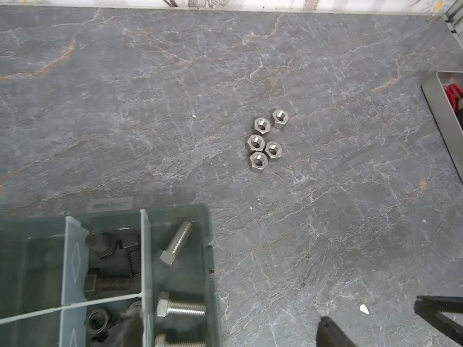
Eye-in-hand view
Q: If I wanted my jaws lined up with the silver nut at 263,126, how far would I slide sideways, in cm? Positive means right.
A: 5.4
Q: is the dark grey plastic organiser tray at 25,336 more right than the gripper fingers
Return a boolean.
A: False
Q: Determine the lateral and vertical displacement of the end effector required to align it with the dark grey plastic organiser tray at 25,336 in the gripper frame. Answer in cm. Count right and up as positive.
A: -19.3, -13.4
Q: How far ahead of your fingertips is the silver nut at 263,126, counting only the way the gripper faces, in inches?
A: 11.5
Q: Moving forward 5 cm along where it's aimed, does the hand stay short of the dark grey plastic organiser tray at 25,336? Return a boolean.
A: True
